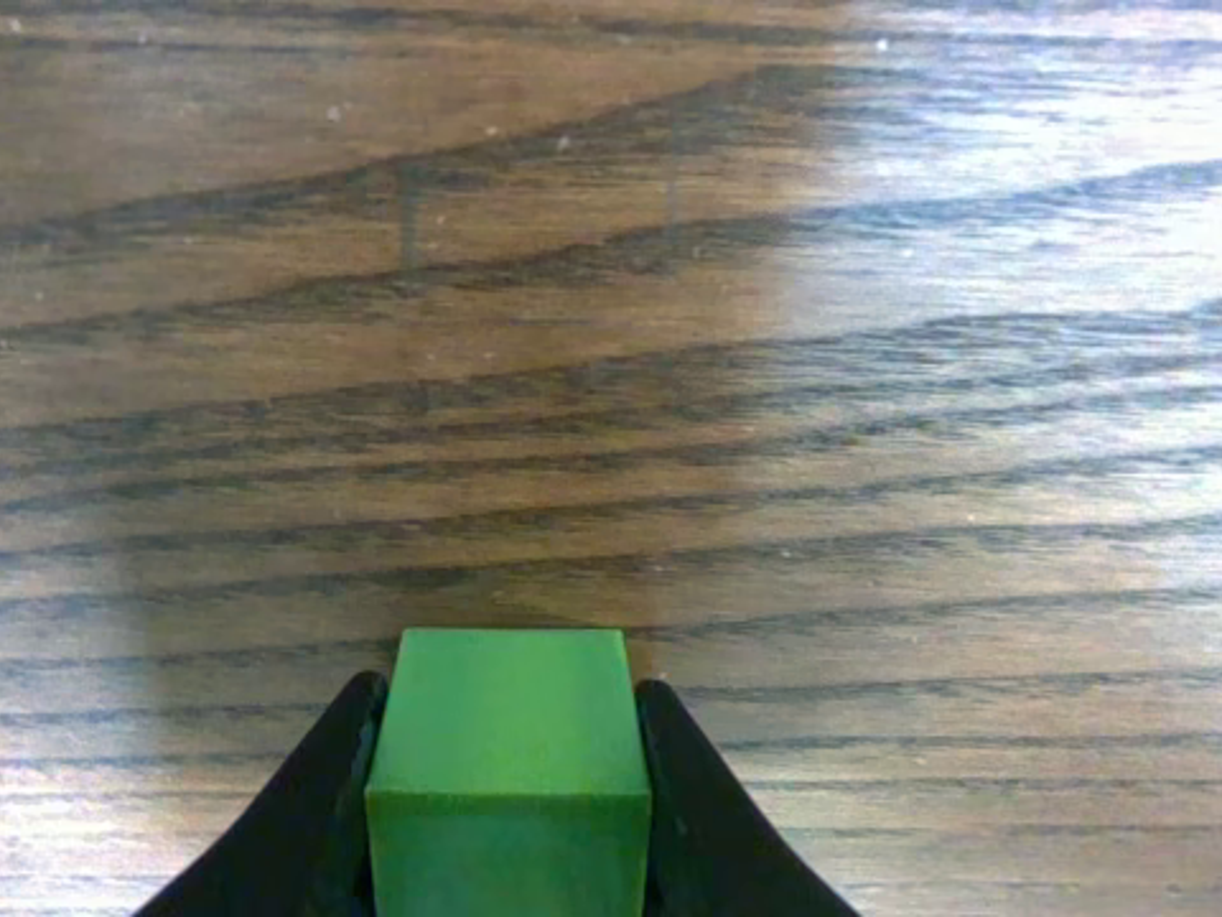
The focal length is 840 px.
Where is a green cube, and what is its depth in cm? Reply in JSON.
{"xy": [505, 785], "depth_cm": 7.6}
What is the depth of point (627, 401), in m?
0.09
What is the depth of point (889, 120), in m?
0.08
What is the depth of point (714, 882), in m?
0.07
